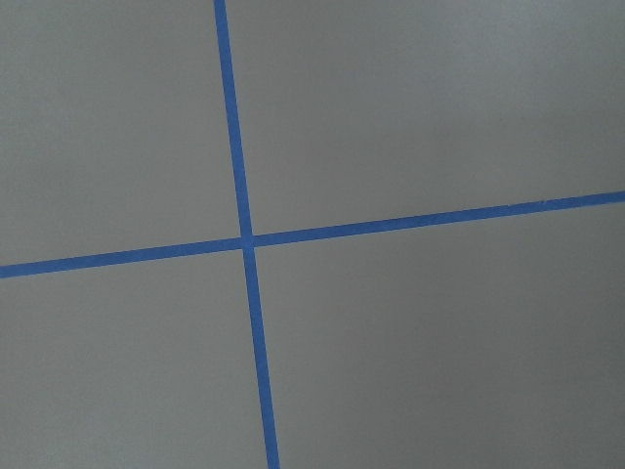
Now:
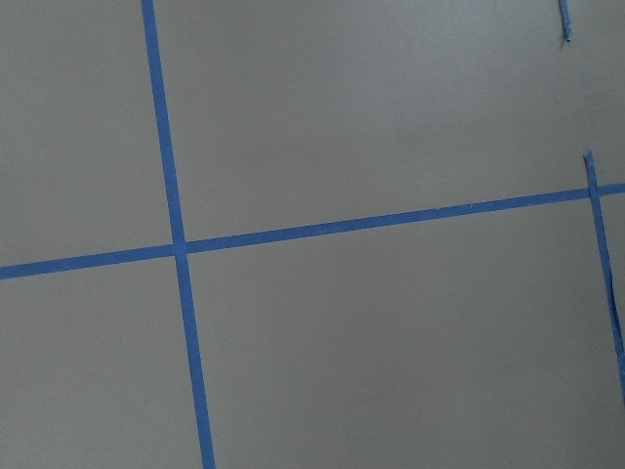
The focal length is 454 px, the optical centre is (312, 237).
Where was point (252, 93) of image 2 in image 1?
[320, 87]
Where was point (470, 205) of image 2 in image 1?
[544, 202]
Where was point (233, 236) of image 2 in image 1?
[300, 231]
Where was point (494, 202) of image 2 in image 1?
[571, 199]
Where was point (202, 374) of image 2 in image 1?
[267, 367]
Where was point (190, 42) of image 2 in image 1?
[260, 37]
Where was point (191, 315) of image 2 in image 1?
[258, 308]
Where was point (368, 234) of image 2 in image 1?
[436, 231]
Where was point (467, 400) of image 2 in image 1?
[537, 405]
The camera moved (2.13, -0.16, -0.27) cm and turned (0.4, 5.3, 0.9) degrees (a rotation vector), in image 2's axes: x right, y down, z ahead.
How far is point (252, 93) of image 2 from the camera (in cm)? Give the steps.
Same point in image 1: (320, 87)
Lens distortion: small
Without the rotation = (320, 87) rotated by (-0.4, -5.3, -0.9) degrees = (276, 90)
Shift in x = 276 − 252 = 24 px
Pixels from centre = 276 − 312 = -36 px
Depth = (focal length × move right − pixels from centre × move ahead) / shift = (454 × 2.13 − (-36) × (-0.27)) / 24 = (967.02 − 9.72) / 24 = 957.3 / 24 = 39.9 cm
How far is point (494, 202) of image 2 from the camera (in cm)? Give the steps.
Same point in image 1: (571, 199)
Lens distortion: small
Without the rotation = (571, 199) rotated by (-0.4, -5.3, -0.9) degrees = (517, 200)
Shift in x = 517 − 494 = 23 px
Pixels from centre = 517 − 312 = 205 px
Depth = (focal length × move right − pixels from centre × move ahead) / shift = (454 × 2.13 − 205 × (-0.27)) / 23 = (967.02 − (-55.35)) / 23 = 1022.37 / 23 = 44.5 cm
